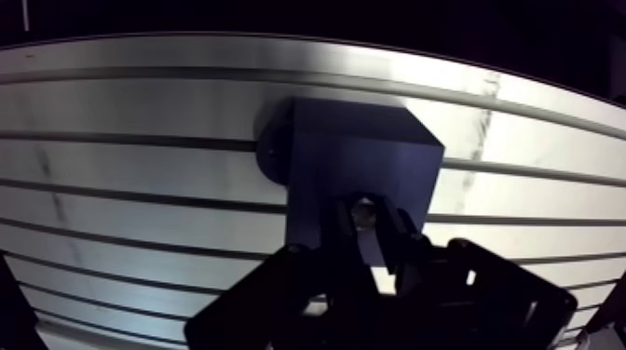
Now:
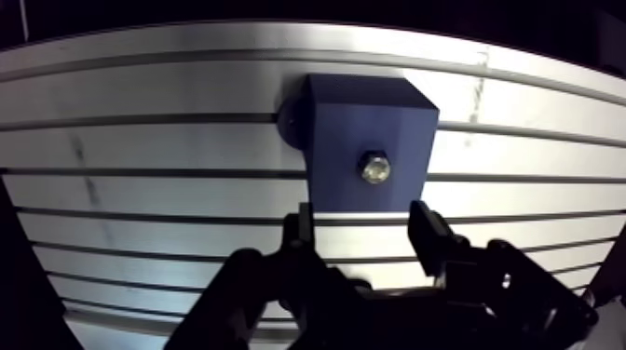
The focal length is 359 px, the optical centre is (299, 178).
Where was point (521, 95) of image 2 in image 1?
[531, 131]
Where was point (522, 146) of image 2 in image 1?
[527, 187]
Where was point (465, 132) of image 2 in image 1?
[465, 170]
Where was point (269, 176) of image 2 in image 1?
[243, 208]
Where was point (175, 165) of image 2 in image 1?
[142, 189]
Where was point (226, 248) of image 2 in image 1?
[197, 278]
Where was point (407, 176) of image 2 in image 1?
hidden
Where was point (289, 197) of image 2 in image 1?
[264, 232]
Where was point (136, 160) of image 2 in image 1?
[102, 181]
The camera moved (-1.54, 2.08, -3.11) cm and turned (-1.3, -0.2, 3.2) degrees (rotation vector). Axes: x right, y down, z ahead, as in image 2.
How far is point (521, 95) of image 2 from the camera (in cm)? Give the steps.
Match in image 1: (531, 131)
Lens distortion: too large to triangulate
Estimated depth ≈ 26.2 cm
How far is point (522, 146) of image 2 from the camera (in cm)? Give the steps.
Match in image 1: (527, 187)
Lens distortion: too large to triangulate
Estimated depth ≈ 28.9 cm
